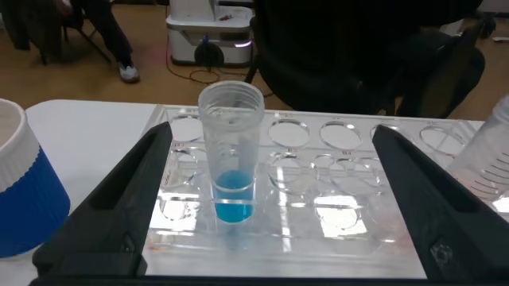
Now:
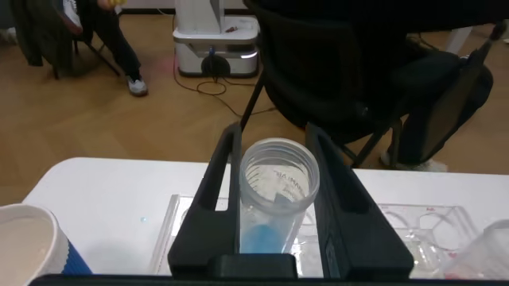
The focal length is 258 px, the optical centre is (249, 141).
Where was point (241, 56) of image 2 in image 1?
[235, 45]
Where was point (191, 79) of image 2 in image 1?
[184, 68]
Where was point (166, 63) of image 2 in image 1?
[159, 51]
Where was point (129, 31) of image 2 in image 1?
[121, 20]
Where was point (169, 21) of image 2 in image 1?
[162, 12]
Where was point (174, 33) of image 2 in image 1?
[167, 20]
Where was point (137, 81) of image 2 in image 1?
[128, 67]
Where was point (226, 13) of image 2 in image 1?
[221, 3]
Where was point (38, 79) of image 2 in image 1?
[25, 64]
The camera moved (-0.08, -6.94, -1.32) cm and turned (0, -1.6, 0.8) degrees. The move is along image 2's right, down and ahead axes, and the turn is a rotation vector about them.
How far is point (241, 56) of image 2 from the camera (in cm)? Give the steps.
Same point in image 1: (235, 45)
Lens distortion: small
With the camera's turn undone = (235, 45) rotated by (0, 1.6, -0.8) degrees = (241, 45)
Disparity in y = 45 - 56 = -11 px
Pixels from centre = 45 - 141 = -96 px
Depth = (focal length × move down - pixels from centre × move ahead) / disparity = (258 × (-6.94) - (-96) × (-1.32)) / (-11) = (-1790.52 - 126.72) / (-11) = -1917.24 / (-11) = 174.3 cm
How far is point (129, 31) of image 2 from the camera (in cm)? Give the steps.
Same point in image 1: (121, 20)
Lens distortion: small
With the camera's turn undone = (121, 20) rotated by (0, 1.6, -0.8) degrees = (128, 23)
Disparity in y = 23 - 31 = -8 px, too small to triangulate
Depth by eye ≈ 246.2 cm
